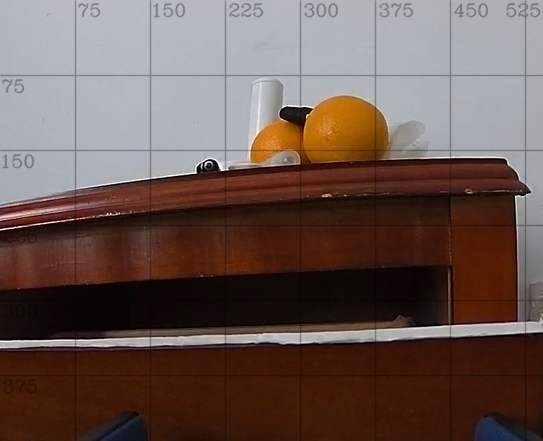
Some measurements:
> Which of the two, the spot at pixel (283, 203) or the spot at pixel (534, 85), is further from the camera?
The spot at pixel (534, 85).
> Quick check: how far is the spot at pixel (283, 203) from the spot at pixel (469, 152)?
~0.471m.
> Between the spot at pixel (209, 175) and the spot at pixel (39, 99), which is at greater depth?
The spot at pixel (39, 99).
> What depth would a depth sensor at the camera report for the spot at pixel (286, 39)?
~0.702m.
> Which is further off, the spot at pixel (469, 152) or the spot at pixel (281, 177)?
The spot at pixel (469, 152).
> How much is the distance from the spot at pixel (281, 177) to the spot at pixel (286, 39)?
~0.476m.
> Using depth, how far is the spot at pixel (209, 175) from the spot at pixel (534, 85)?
~0.572m.
